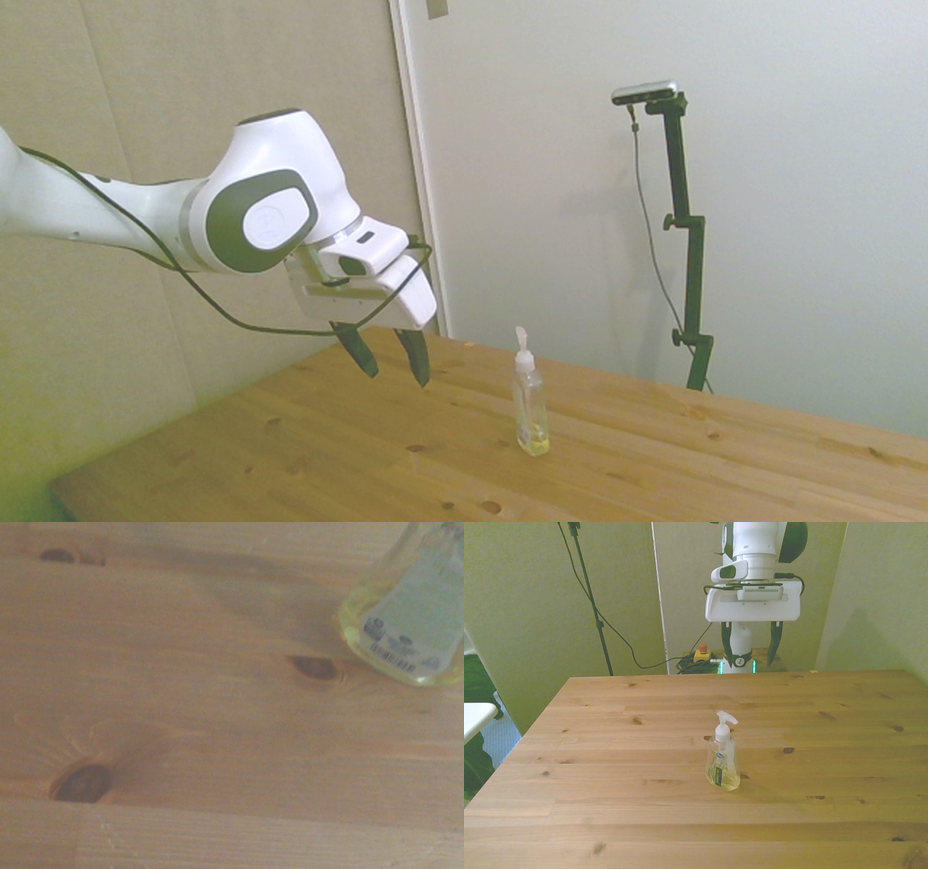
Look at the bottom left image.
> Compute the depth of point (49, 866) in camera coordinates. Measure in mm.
roughly 325 mm
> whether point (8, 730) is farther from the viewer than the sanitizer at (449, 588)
yes
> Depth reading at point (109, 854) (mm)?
roughly 329 mm
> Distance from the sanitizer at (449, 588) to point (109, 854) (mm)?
roughly 201 mm
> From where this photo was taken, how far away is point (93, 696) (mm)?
roughly 357 mm
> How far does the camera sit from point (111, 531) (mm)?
roughly 394 mm
